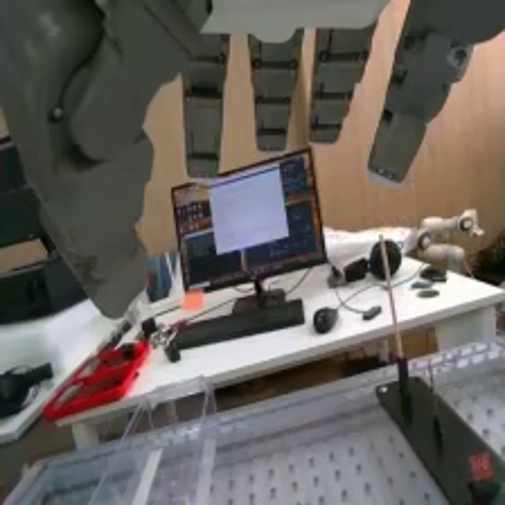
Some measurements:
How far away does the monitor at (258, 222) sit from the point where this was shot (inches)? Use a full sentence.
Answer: The distance between the lens and the monitor at (258, 222) is 44.6in.
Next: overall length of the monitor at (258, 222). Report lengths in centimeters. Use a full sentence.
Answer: The estimated length of the monitor at (258, 222) is 52.6cm.
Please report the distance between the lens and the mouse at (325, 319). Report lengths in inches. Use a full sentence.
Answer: The mouse at (325, 319) lies at roughly 32.8in from the camera.
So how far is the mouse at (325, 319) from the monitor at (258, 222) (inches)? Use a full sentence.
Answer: Between the mouse at (325, 319) and the monitor at (258, 222), the distance is 16.2in.
